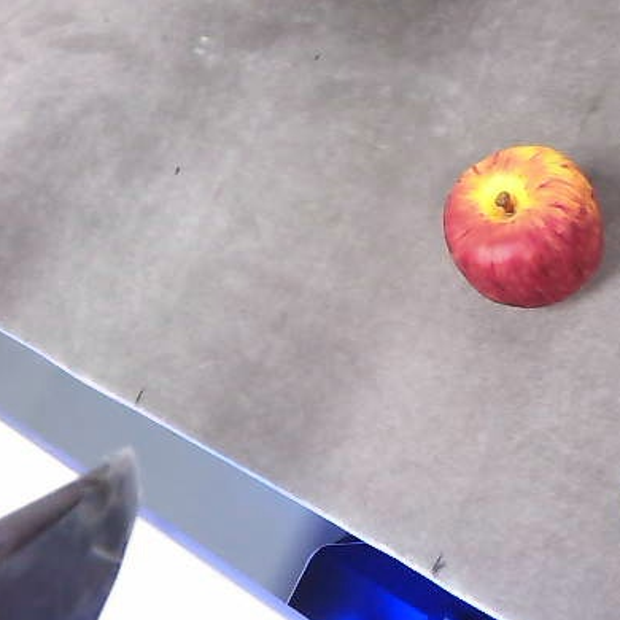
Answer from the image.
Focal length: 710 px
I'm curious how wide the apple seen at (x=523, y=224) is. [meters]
Somewhere near 0.07 meters.
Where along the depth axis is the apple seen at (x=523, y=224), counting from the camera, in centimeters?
Depth: 31 centimeters.
